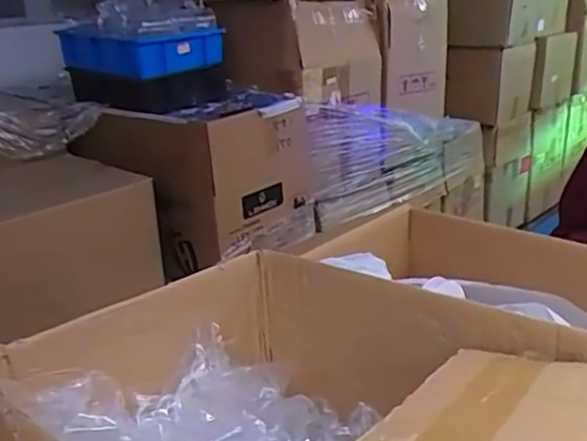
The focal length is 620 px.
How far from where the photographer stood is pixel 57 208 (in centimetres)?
130.7

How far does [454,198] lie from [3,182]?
5.507ft

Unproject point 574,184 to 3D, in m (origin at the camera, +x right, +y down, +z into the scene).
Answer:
(0.543, -0.069, 1.203)

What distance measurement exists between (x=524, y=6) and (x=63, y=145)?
1733 millimetres

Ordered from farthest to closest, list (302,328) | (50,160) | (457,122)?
(457,122), (50,160), (302,328)

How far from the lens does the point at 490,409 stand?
0.503m

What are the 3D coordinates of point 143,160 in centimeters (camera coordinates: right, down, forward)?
(-36.1, -14.4, 149.9)

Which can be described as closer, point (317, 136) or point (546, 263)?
point (546, 263)

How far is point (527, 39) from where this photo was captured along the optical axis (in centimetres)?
251.8

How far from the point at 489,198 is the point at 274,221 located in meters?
1.526

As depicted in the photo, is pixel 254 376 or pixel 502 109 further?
pixel 502 109

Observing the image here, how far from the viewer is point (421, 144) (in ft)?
6.989

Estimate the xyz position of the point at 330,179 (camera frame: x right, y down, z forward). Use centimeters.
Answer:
(10.7, -11.8, 181.8)

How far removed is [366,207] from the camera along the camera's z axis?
6.518 ft

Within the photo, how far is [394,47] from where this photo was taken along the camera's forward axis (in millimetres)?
1927

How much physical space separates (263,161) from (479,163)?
133.8 centimetres

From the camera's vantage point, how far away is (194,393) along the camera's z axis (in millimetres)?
737

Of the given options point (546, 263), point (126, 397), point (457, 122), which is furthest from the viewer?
point (457, 122)

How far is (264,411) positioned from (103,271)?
0.806 meters

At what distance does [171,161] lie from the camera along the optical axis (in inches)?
57.07

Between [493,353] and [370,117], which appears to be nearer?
[493,353]

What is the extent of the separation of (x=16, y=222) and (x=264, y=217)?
0.555m

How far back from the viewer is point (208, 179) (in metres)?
1.422
